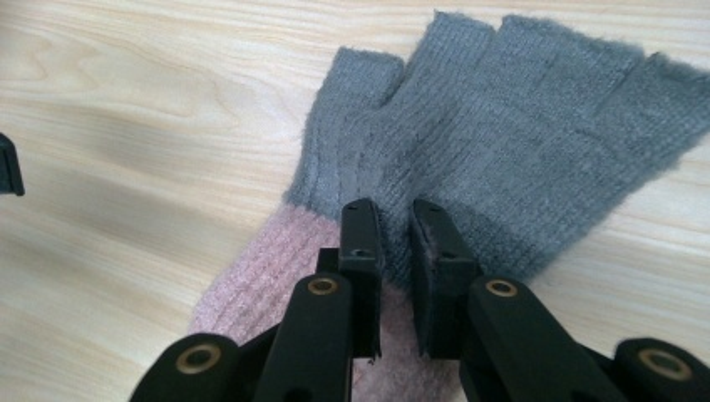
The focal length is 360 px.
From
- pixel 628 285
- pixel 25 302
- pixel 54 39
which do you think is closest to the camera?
pixel 628 285

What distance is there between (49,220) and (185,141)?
92mm

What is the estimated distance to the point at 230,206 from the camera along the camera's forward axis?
179 millimetres

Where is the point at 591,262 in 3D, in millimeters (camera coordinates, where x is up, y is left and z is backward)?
(-23, -92, -139)

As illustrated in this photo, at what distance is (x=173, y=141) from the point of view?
0.196 meters

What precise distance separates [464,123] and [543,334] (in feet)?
0.229

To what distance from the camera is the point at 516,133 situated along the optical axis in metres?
0.110

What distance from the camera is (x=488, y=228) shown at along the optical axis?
0.353ft

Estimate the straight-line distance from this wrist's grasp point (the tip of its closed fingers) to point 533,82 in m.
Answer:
0.068

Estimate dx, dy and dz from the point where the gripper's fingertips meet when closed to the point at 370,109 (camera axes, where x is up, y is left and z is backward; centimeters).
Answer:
(3.7, 0.4, -0.2)

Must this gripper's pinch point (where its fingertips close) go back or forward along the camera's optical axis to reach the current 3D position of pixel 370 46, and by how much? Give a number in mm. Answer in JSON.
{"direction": "forward", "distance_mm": 70}

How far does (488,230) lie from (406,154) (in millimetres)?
33

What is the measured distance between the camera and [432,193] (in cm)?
10.6

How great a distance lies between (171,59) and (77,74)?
67 millimetres

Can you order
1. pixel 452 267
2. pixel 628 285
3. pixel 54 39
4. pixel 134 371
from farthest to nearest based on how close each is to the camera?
pixel 54 39 → pixel 134 371 → pixel 628 285 → pixel 452 267

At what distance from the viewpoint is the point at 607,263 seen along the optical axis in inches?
5.42

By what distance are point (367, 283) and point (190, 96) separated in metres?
0.176

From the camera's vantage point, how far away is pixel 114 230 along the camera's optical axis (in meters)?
0.191

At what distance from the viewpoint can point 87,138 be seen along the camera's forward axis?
210 mm

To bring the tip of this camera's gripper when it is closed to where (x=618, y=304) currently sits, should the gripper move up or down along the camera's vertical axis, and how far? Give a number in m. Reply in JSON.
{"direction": "down", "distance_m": 0.030}

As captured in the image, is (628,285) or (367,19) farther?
(367,19)

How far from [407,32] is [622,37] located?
9.3cm

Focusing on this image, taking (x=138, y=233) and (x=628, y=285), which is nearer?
(x=628, y=285)

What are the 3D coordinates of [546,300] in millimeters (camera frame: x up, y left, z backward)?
(-38, -74, -139)

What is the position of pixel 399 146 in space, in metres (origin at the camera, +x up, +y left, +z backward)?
(0.016, -0.013, -0.105)

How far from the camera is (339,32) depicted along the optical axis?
0.617ft

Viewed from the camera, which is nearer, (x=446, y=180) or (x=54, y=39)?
(x=446, y=180)
